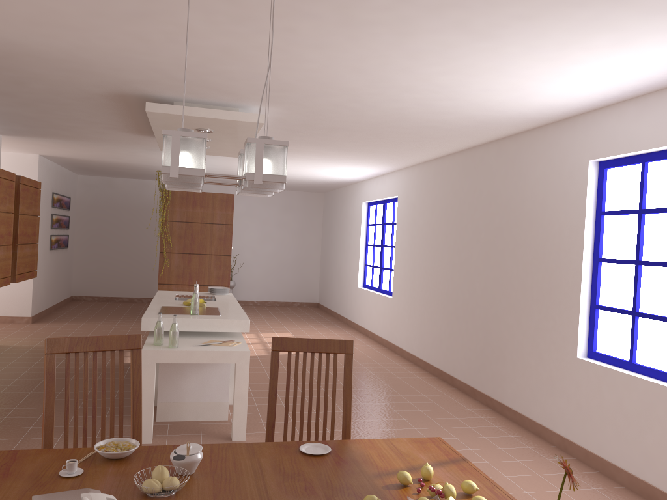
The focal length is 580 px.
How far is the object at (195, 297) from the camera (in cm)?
470.7
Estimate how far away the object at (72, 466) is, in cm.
168.1
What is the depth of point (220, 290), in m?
6.450
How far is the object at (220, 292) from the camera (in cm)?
646.0
